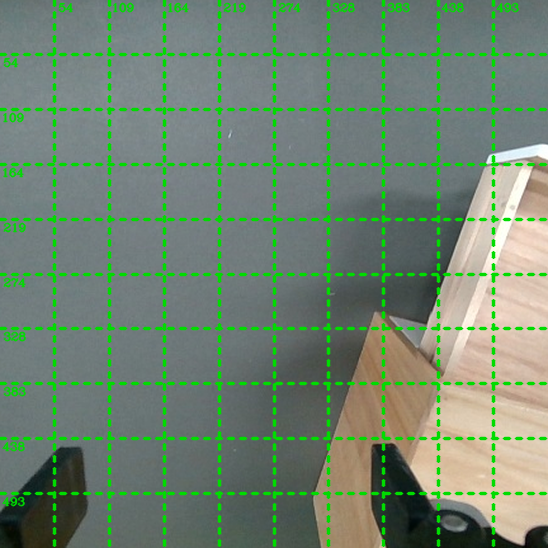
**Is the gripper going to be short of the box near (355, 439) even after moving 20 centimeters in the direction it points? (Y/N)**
Y

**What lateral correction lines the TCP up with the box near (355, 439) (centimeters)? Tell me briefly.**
To be in line with the box near (355, 439), the fingertips should slide 10.8 centimeters right.

